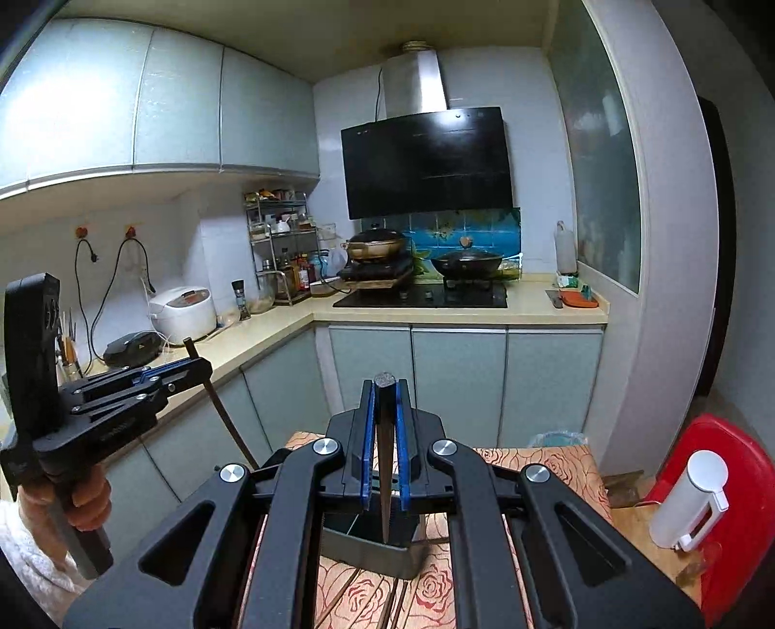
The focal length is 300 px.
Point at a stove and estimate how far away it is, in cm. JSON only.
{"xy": [472, 293], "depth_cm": 126.1}
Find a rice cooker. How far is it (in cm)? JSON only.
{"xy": [184, 311], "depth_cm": 95.3}
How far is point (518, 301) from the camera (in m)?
1.113
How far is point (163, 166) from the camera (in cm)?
71.9
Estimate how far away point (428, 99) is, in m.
1.220
